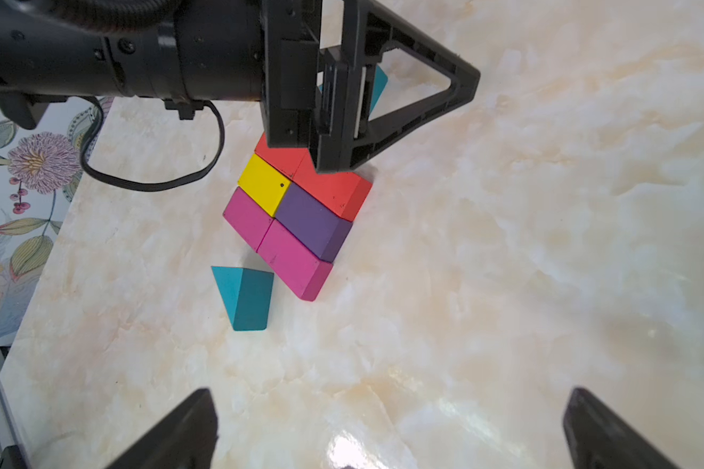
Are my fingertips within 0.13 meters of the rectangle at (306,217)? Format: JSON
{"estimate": false}
